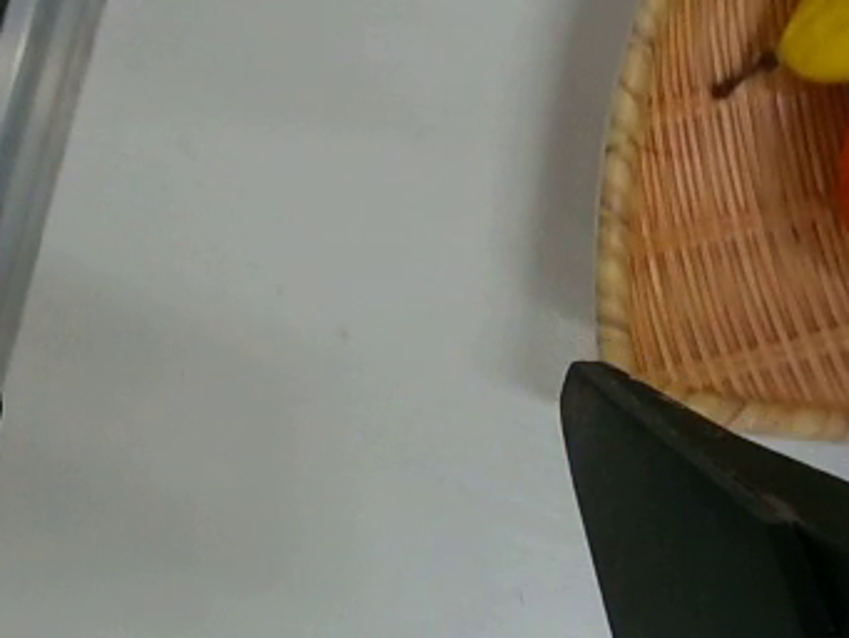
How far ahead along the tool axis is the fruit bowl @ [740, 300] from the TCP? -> 8.9 cm
